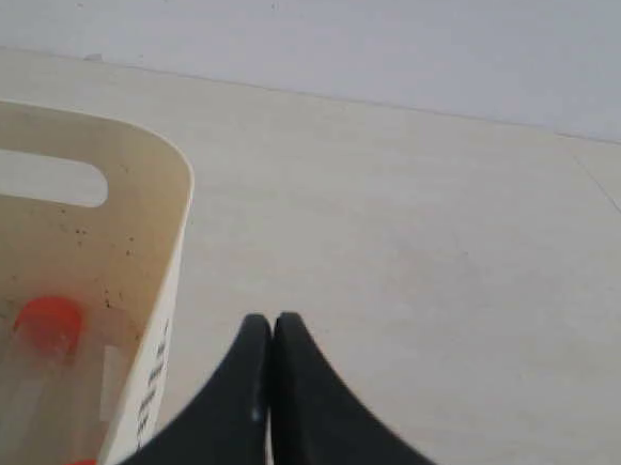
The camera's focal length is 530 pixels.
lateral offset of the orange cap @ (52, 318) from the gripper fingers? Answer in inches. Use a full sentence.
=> Lining my fingers up with the orange cap @ (52, 318) takes a sideways move of 5.0 inches to the left.
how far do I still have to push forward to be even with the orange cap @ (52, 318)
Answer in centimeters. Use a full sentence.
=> The orange cap @ (52, 318) lies ahead of the gripper tips, along the gripper axis, by 16.2 centimeters.
